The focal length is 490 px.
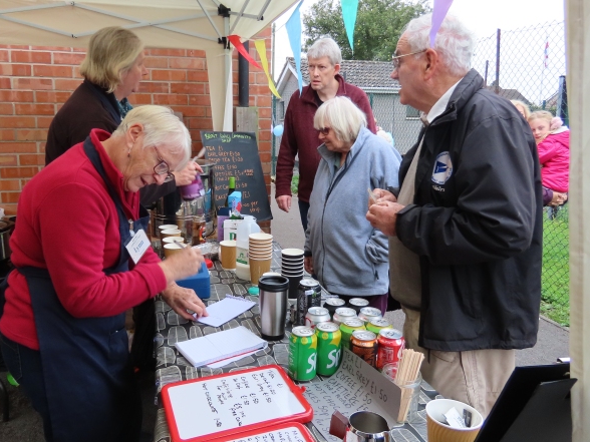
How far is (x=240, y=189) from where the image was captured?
4025mm

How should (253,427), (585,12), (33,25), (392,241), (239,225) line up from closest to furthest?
(585,12)
(253,427)
(392,241)
(239,225)
(33,25)

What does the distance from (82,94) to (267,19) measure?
4.15 feet

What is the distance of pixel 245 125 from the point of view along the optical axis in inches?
162

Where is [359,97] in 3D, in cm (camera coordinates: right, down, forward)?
(51, -97, 390)

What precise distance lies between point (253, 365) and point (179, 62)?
3.10m

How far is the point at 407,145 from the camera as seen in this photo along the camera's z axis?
12.9 meters

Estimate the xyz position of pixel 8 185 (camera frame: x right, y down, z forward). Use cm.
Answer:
(-220, -27, 372)

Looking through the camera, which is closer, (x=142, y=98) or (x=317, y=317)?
(x=317, y=317)

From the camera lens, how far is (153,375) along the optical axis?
3.29 metres

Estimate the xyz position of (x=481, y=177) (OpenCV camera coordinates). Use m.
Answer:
(0.56, -0.13, 1.53)

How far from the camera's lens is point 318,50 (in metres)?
3.76

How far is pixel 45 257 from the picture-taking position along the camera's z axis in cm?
144

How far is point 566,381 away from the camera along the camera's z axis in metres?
0.81

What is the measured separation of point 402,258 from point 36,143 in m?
3.12

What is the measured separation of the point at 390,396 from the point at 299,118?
2.92m

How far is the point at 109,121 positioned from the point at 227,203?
118 cm

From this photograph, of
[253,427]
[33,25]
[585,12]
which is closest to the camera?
[585,12]

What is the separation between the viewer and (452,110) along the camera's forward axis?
1.64 metres

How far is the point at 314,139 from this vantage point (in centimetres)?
382

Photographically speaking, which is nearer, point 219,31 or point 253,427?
point 253,427

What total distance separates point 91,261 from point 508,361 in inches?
55.6

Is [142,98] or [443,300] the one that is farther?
[142,98]
